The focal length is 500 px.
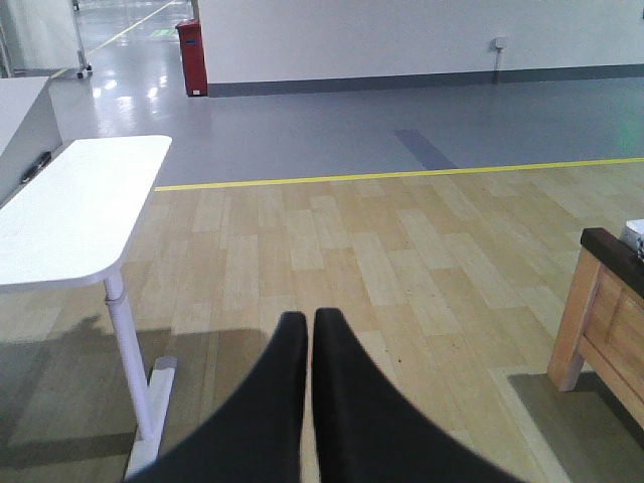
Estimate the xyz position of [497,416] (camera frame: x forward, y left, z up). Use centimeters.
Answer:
(123.2, -45.5, -48.0)

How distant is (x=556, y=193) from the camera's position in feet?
7.80

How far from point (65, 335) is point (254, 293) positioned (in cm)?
58.2

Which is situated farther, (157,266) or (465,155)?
(465,155)

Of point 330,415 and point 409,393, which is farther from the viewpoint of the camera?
point 409,393

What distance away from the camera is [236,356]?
1.43 metres

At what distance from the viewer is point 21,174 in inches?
35.93

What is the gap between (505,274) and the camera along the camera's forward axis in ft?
5.82

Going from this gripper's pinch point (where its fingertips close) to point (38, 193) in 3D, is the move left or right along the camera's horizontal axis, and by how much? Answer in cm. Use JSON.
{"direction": "left", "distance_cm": 47.1}

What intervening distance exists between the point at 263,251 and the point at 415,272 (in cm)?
58.4

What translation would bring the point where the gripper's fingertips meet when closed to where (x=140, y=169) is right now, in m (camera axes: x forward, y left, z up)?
(0.821, 0.324, 0.126)

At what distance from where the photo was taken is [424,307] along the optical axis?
1.61m

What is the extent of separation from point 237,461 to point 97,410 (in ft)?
4.53

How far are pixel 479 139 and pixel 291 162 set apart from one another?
46.89 inches

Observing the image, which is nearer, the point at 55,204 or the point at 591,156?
the point at 55,204

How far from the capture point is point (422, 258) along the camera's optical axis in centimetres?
187.9

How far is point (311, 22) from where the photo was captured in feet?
12.90

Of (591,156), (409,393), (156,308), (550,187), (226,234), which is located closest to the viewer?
(409,393)

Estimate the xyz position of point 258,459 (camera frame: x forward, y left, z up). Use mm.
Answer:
(63, 7, -30)

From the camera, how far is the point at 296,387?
83mm

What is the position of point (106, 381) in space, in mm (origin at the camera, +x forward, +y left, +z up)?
(1341, 550, -432)

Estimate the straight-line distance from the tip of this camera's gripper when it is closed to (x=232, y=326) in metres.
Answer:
1.47

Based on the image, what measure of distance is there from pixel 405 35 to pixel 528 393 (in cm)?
340.9

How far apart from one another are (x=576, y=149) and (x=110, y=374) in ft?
8.88

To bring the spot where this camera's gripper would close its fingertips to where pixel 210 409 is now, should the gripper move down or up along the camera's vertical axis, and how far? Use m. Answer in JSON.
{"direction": "down", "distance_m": 0.445}

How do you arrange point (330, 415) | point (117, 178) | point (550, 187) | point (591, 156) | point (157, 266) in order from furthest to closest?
point (591, 156)
point (550, 187)
point (157, 266)
point (117, 178)
point (330, 415)

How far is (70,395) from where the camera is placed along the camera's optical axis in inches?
51.13
